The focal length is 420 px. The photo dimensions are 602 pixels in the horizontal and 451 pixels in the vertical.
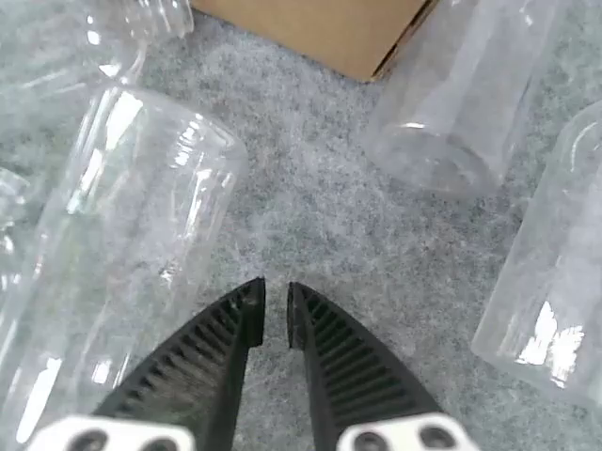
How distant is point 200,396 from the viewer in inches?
3.32

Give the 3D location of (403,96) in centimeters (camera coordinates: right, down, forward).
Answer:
(3.5, -4.8, 15.7)

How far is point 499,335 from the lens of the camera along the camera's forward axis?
6.03 inches

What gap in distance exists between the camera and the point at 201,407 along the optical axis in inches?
3.21

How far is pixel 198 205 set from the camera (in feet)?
0.478

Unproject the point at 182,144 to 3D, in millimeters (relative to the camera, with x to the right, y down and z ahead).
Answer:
(-44, -28, 147)

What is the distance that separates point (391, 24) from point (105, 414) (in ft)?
0.406

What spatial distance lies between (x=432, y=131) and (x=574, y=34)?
0.076 metres

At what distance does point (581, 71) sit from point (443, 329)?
0.378ft

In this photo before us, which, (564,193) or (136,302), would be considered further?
(564,193)

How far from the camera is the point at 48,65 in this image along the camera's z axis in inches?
5.69

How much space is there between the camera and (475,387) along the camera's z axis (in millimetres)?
150

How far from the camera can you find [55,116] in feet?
0.469

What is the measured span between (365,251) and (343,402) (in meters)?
0.071

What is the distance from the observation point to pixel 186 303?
141 mm

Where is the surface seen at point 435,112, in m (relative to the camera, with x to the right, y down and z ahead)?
(0.046, -0.042, 0.155)

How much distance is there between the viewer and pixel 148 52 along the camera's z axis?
0.490 ft

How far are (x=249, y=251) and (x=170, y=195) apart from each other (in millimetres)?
33

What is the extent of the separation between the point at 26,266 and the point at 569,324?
18.9cm
